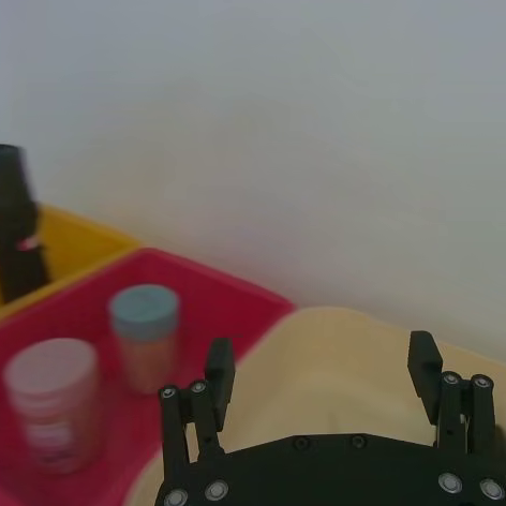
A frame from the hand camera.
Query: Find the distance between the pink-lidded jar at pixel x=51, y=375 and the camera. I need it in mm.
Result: Depth: 258 millimeters.
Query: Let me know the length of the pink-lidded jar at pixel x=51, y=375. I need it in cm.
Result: Estimated 8.9 centimeters.
